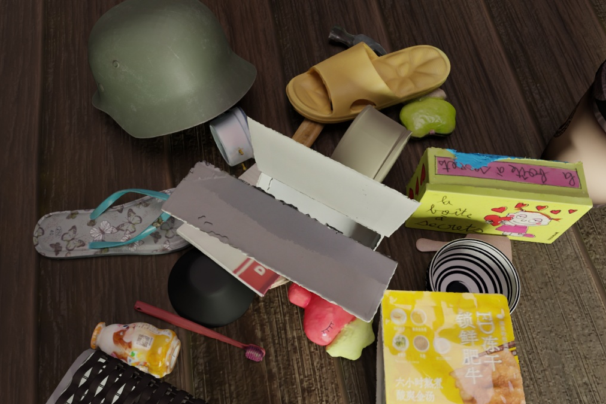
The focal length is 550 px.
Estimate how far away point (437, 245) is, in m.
0.800
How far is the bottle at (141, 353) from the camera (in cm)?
70.9
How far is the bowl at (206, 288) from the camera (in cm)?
75.4
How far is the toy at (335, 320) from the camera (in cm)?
74.3
